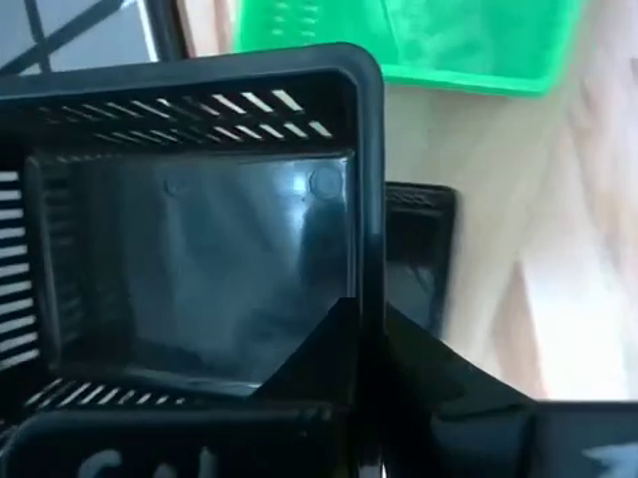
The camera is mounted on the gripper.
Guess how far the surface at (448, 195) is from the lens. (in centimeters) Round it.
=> 25 centimeters
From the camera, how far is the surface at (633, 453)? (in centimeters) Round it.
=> 4 centimeters
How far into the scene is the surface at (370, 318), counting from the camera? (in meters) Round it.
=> 0.09 meters
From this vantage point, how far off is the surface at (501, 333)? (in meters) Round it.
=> 0.28 meters
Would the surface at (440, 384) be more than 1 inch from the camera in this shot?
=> yes
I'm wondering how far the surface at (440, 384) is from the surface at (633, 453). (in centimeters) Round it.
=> 3 centimeters
